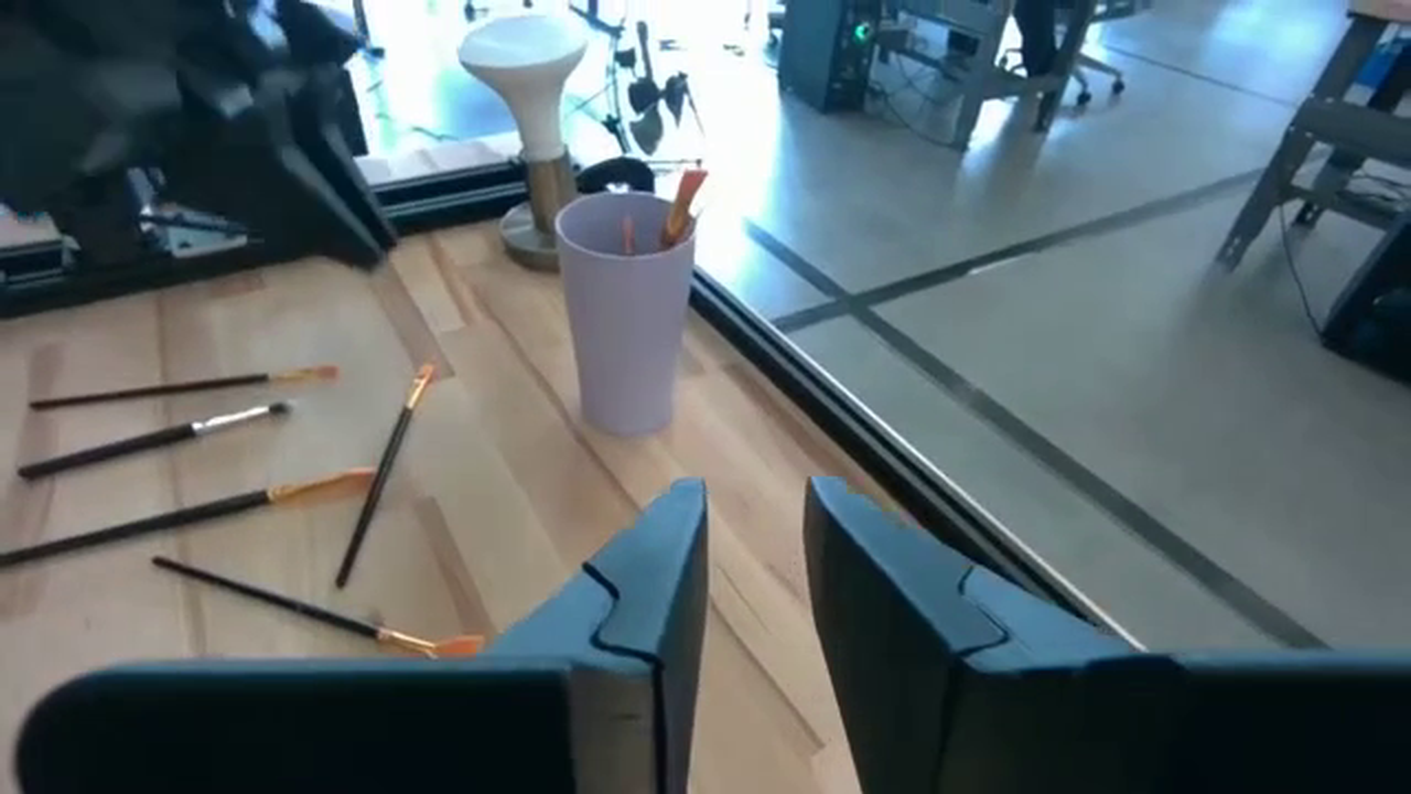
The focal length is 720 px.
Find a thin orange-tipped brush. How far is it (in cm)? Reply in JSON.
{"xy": [311, 373], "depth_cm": 46.9}
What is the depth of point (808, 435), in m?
0.455
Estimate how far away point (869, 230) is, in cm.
254.9
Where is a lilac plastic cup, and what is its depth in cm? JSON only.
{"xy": [625, 290], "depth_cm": 37.1}
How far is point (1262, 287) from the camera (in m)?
2.366
